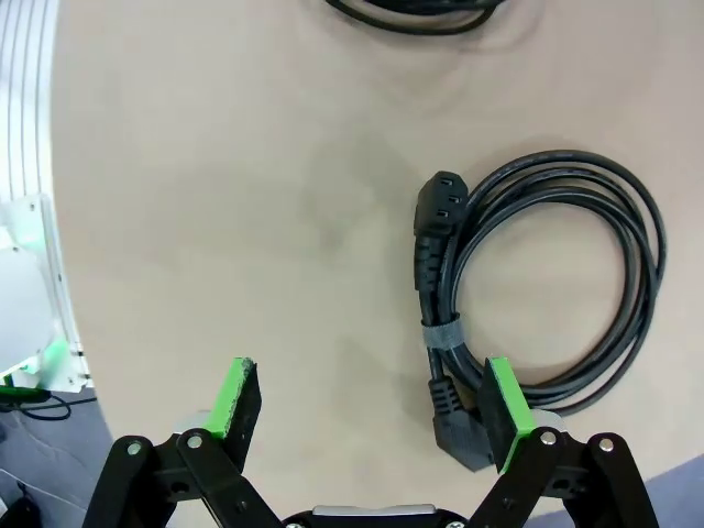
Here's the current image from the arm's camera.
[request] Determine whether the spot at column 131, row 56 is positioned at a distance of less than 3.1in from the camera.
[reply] No
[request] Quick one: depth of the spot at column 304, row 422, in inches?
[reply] 9.0
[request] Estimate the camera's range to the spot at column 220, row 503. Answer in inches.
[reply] 2.8
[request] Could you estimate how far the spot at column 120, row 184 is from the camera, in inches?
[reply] 8.1
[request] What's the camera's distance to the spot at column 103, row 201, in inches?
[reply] 8.2
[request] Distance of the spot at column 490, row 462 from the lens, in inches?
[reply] 7.5
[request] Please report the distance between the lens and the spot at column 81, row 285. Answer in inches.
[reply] 8.6
